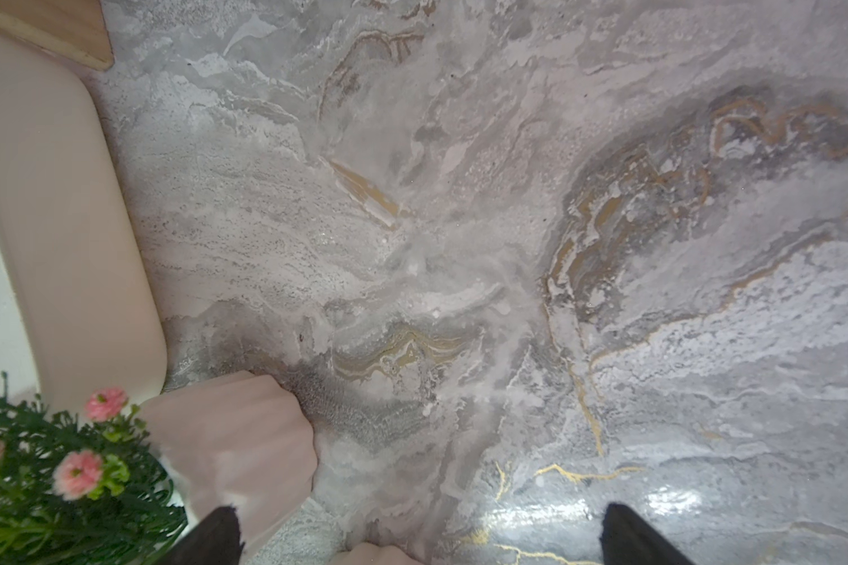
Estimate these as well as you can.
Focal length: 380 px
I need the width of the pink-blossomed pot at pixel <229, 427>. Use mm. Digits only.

75

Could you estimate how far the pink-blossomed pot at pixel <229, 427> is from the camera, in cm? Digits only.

18.1

